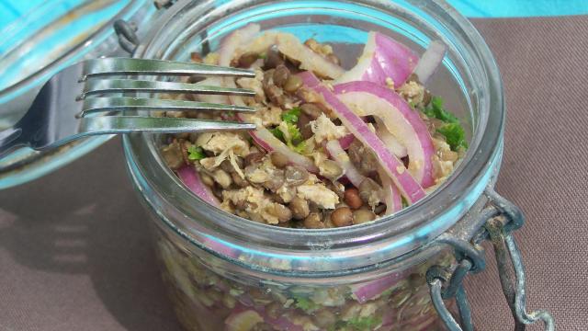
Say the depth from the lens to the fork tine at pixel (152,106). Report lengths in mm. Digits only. 287
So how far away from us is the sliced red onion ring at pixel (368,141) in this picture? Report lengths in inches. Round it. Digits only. 11
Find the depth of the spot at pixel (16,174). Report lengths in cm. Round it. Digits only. 36
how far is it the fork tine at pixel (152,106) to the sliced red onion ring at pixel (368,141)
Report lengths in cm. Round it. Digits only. 6
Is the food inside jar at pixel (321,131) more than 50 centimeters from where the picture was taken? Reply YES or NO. NO.
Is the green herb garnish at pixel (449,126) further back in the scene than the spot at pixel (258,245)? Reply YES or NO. YES.
